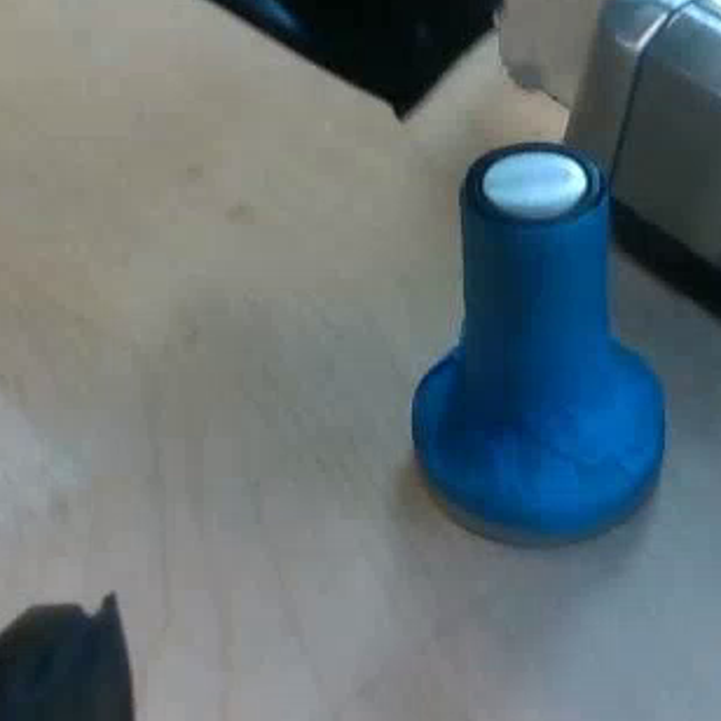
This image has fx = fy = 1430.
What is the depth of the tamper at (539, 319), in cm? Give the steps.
Real span ~ 7.4 cm
Opposite edges: (539, 143), (539, 537)
Span in the image = 537 - 143 = 394 px
Distance from the camera = focal length * real span / span in the image = 1430 * 7.4 / 394 = 26.9 cm
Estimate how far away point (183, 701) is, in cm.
25.9
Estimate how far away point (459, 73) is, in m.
0.387
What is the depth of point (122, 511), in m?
0.289
